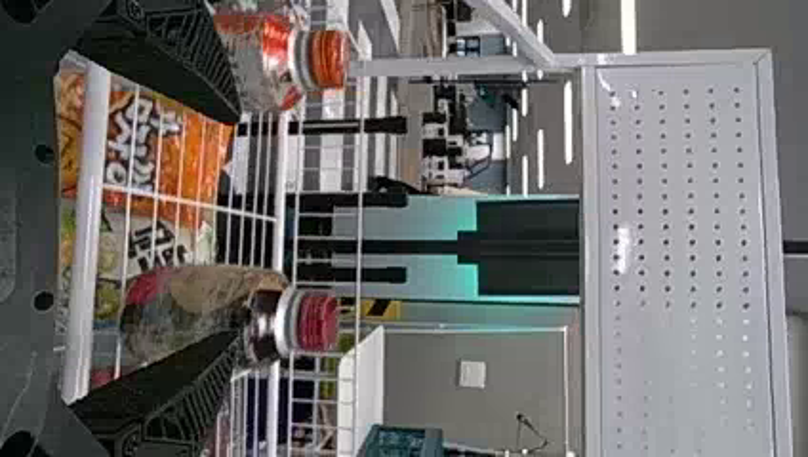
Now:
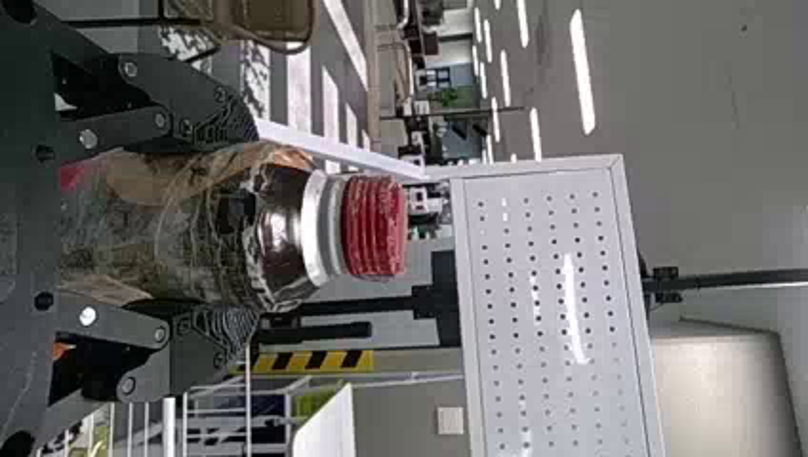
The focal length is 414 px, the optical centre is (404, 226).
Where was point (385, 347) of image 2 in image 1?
[412, 299]
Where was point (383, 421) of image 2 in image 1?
[406, 370]
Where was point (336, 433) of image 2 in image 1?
[371, 370]
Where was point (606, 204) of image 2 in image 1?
[748, 103]
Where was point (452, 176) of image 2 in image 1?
[583, 64]
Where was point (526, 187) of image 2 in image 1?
[661, 81]
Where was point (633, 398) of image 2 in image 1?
[759, 299]
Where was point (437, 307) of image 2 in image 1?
[482, 254]
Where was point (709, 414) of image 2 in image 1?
hidden
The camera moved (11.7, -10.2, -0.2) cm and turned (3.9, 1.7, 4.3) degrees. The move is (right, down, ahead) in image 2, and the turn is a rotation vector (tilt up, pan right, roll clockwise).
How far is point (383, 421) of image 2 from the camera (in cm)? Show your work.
Match in image 1: (406, 370)
Lens distortion: small
Corrected for the turn = (406, 370) rotated by (-3.9, -1.7, -4.3) degrees = (406, 402)
Parallax in x = 406 - 383 = 23 px
Pixels from centre = 406 - 404 = 2 px
Depth = (focal length * move right - pixels from centre * move ahead) / parallax = (414 * 11.7 - 2 * (-0.2)) / 23 = (4843.8 - (-0.4)) / 23 = 4844.2 / 23 = 210.6 cm
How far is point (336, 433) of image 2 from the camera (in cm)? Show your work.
Match in image 1: (371, 370)
Lens distortion: small
Corrected for the turn = (371, 370) rotated by (-3.9, -1.7, -4.3) degrees = (370, 405)
Parallax in x = 370 - 336 = 34 px
Pixels from centre = 370 - 404 = -34 px
Depth = (focal length * move right - pixels from centre * move ahead) / parallax = (414 * 11.7 - (-34) * (-0.2)) / 34 = (4843.8 - 6.8) / 34 = 4837 / 34 = 142.3 cm
